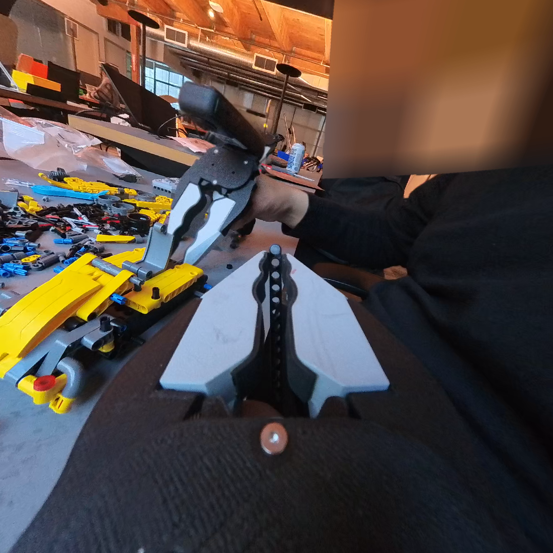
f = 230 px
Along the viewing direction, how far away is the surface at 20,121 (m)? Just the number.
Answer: 0.390
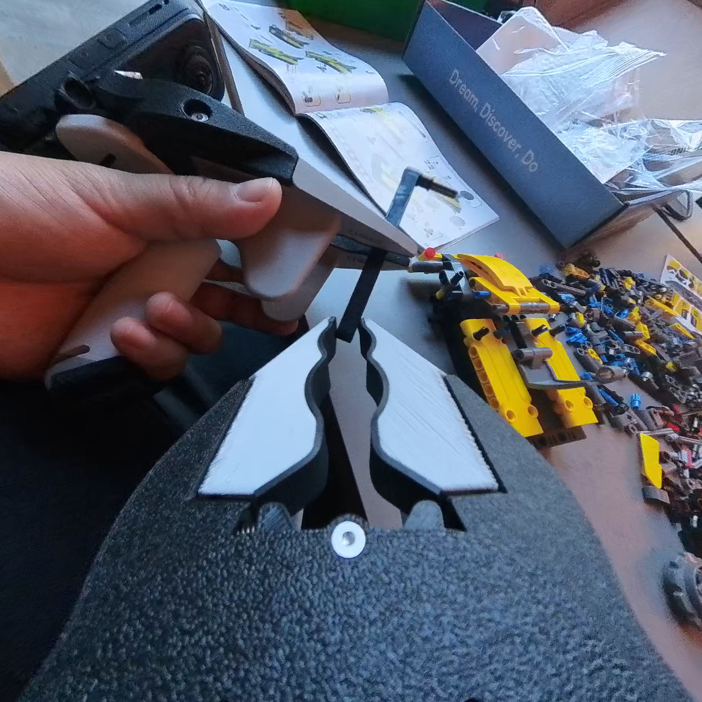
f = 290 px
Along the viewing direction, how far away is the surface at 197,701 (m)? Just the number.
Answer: 0.036
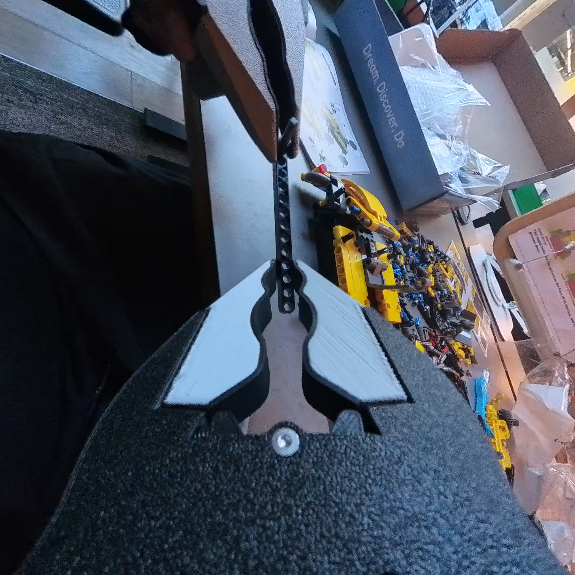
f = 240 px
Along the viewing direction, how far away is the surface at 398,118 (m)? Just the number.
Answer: 0.323
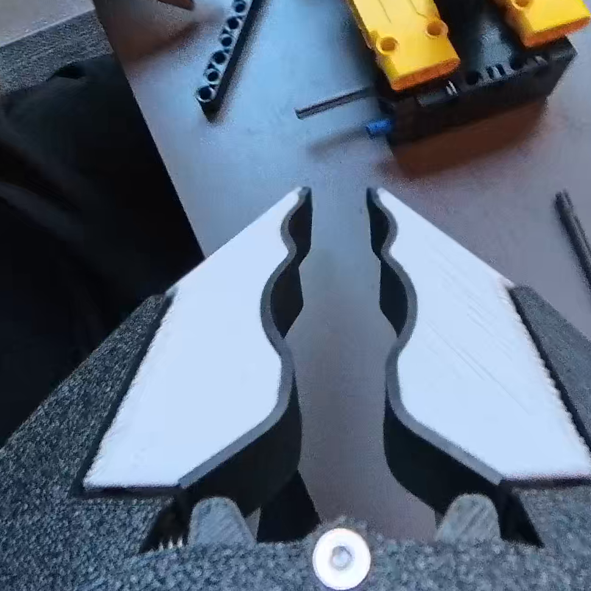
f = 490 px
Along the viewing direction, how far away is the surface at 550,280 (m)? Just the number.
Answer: 0.157
